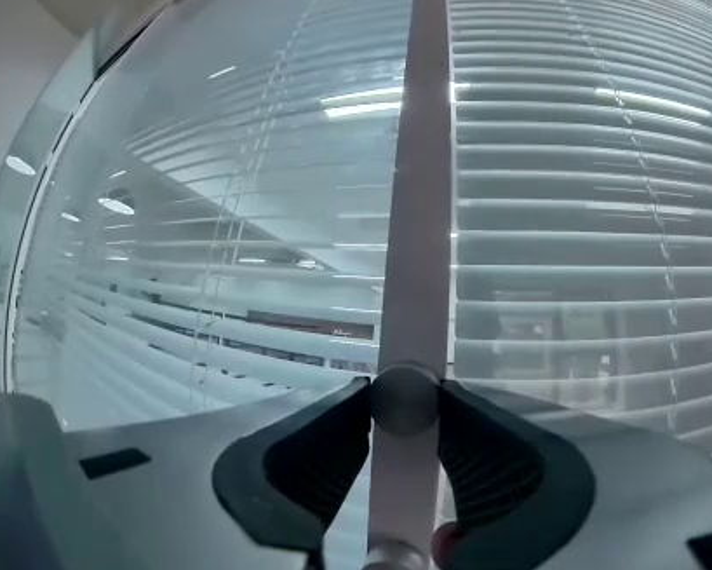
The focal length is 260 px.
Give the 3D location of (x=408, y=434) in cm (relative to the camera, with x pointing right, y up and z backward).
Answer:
(2.2, -6.9, -11.3)

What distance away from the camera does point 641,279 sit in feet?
0.306

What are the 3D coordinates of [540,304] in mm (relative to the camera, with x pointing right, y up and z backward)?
(93, -12, -114)

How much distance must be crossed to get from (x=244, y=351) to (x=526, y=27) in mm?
350

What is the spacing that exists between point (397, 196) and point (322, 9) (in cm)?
32.2

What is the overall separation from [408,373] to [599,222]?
0.437 feet

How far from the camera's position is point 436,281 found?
0.125 metres

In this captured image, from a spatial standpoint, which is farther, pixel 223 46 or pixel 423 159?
pixel 223 46

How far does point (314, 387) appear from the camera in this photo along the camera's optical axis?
158 mm

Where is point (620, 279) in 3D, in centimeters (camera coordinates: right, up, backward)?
(13.9, -0.2, -9.9)

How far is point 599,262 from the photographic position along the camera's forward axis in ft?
0.341

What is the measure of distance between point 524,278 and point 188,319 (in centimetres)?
24.1

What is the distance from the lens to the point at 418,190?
0.427 feet

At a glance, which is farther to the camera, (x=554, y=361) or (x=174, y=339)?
(x=174, y=339)

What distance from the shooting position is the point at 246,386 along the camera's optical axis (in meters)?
0.174

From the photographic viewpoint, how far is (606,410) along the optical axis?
0.310 ft

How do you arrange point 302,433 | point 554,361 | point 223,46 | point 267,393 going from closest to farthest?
point 302,433 → point 554,361 → point 267,393 → point 223,46

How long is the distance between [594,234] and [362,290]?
0.452ft

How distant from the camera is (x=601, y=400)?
0.317 feet

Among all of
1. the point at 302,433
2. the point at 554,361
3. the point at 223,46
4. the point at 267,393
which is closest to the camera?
the point at 302,433

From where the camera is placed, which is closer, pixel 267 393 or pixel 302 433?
pixel 302 433

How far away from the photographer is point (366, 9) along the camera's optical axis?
0.672ft

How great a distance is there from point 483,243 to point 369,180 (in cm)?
8.6
